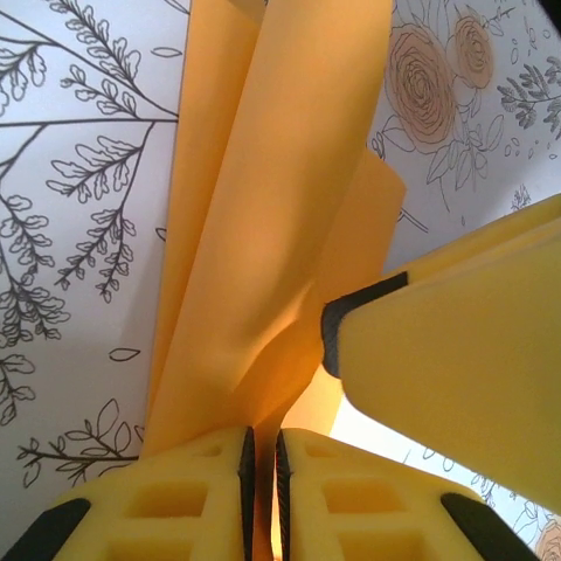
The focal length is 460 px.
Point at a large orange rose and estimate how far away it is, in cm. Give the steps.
Location: (420, 76)
Opposite edges: (409, 23), (429, 150)
Size in the image = √((429 − 409)² + (150 − 23)²) = 129 px
Physical size ≈ 4.0 cm
Depth = focal length × physical size / size in the image = 460 × 4.0 / 129 = 14.3 cm
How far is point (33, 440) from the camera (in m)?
0.07
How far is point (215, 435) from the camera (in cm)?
8.4
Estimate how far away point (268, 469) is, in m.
0.09
